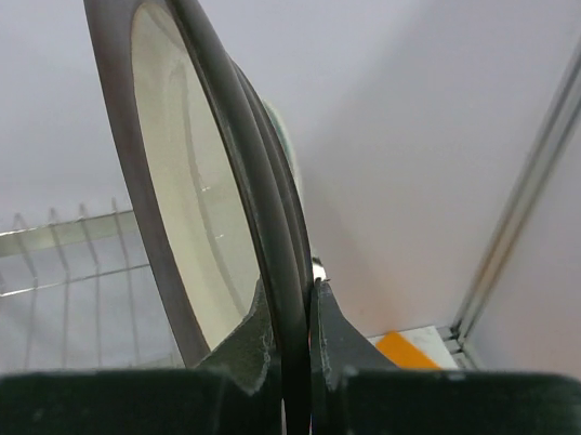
Farther one, the spot at (x=29, y=93) or the metal plate at (x=194, y=220)? the spot at (x=29, y=93)
What distance is the spot at (x=11, y=351) from the camera at, in cm? 58.8 centimeters
Length of the straight line joining the metal plate at (x=194, y=220) and the spot at (x=88, y=307), in cm? 43.4 centimeters
Estimate the camera's range to the spot at (x=538, y=11). Give it in cm. 45.6 centimeters
Let me know the depth of the spot at (x=28, y=190). Give it in cm. 44.6 centimeters
please estimate depth for the spot at (x=219, y=62)
Give it in cm. 9.5 centimeters
Let me know the depth of the spot at (x=88, y=307). Give it in cm. 57.3 centimeters
